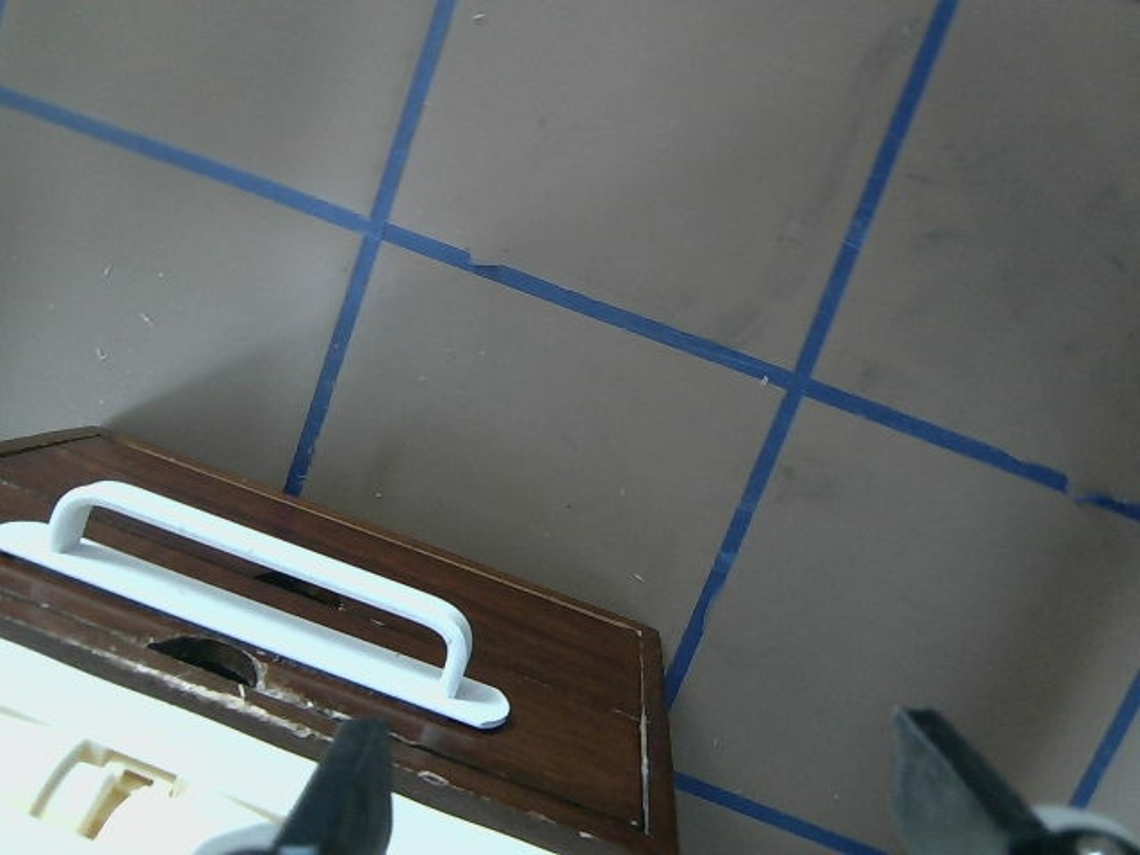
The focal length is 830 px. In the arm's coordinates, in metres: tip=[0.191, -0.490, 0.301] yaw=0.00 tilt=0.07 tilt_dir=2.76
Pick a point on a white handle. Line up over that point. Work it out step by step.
White handle: at (61, 547)
Where the gripper would land: (633, 491)
Offset right in the picture ≈ -0.216 m
Offset up in the picture ≈ 0.005 m (as if seen from straight overhead; perspective puts the point's pixel below the landing spot)
Picture right, in the arm's axes = (cos(yaw), sin(yaw)) = (cos(0.00), sin(0.00)) = (1.000, 0.000)
Picture up, in the arm's axes = (-sin(yaw), cos(yaw)) = (0.000, 1.000)
Move = offset right × picture right + offset up × picture up = -0.216 × (1.000, 0.000) + 0.005 × (0.000, 1.000) = (-0.216, 0.005) m
Target = tip + move = (0.191, -0.490) + (-0.216, 0.005) = (-0.025, -0.485) m
Distance to move = √((-0.216)² + 0.005²) = 0.216 m
Already lined up (within 0.02 m)? 0.216 ≥ 0.02, so no
